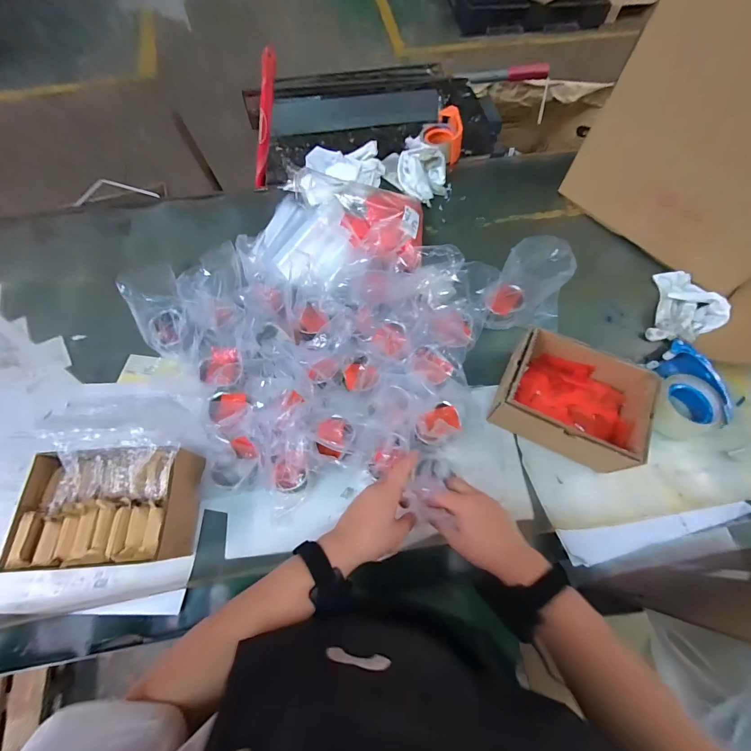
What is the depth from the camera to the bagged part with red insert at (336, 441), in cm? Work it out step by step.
Edges: (334, 416), (334, 459)
Physical size parallel to the image plane ≈ 6.5 cm
Size in the image = 459 - 416 = 43 px
Focal length ≈ 350 px
Depth = focal length * physical size / size in the image = 350 * 6.5 / 43 = 52.9 cm
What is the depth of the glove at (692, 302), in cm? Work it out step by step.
Edges: (656, 307), (731, 306)
Physical size parallel to the image plane ≈ 14.1 cm
Size in the image = sqrt((731 - 656)^2 + (307 - 306)^2) = 75 px
Depth = focal length * physical size / size in the image = 350 * 14.1 / 75 = 65.8 cm
